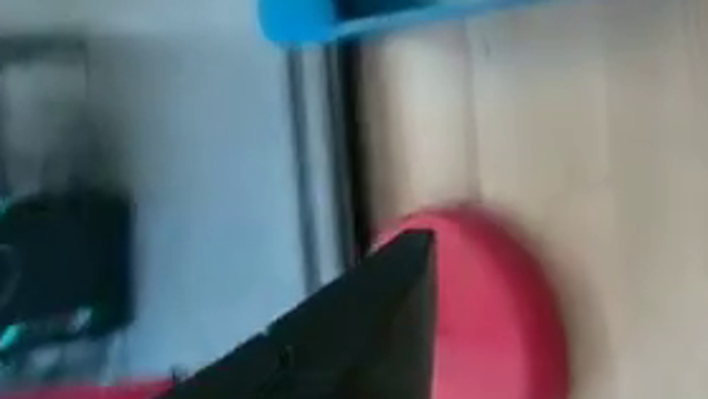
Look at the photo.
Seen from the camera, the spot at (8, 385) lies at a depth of 2.87 m.
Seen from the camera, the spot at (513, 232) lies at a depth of 0.44 m.
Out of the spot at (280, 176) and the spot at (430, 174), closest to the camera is the spot at (430, 174).
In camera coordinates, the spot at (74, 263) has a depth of 2.80 m.
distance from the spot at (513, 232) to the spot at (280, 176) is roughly 1.78 m
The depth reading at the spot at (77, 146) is 3.16 m.
